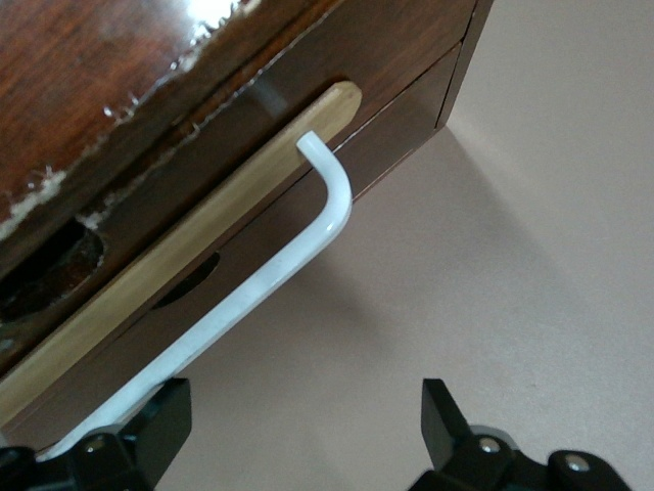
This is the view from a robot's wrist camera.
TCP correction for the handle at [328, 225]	right: 1.0 centimeters / up: 7.3 centimeters
